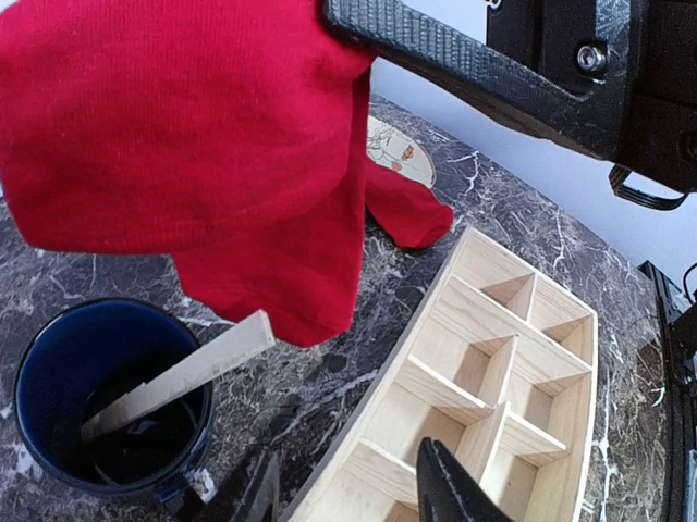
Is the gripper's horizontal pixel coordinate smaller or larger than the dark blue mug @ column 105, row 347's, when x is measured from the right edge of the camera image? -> smaller
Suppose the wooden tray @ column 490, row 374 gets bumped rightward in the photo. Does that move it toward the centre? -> no
